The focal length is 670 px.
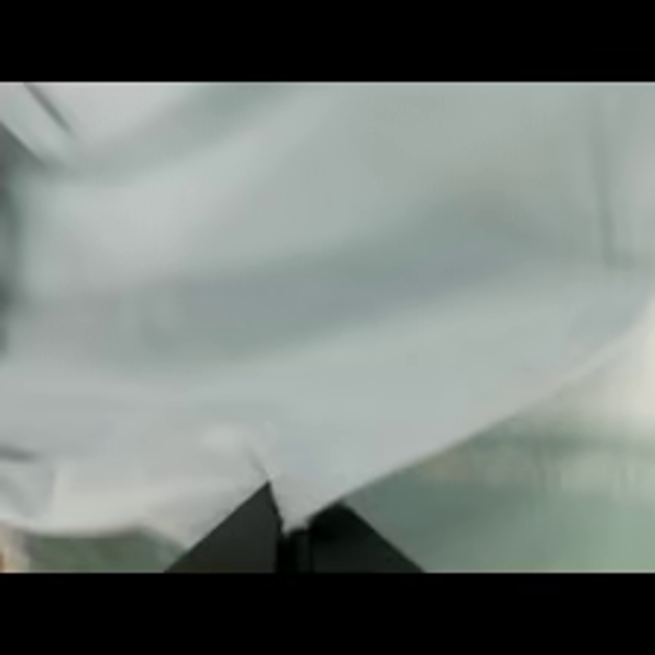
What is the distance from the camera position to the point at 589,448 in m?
0.304

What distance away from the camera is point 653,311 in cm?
28.9

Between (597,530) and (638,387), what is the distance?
6.8 cm

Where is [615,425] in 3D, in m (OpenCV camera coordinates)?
(0.147, 0.027, 0.299)

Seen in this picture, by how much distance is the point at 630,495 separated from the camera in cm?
30.0

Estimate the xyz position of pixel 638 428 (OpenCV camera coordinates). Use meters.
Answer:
(0.156, 0.028, 0.296)

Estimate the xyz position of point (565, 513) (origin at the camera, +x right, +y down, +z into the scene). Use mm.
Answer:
(130, 69, 311)

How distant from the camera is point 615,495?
0.302 m

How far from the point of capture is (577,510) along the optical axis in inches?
12.17

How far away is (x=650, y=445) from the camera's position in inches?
11.62

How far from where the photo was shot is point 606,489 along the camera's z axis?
304mm

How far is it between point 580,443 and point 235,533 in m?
0.211

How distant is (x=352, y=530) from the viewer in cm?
15.2

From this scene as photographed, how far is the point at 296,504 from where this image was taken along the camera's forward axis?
18.0cm

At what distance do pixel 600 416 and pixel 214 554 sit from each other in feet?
0.737
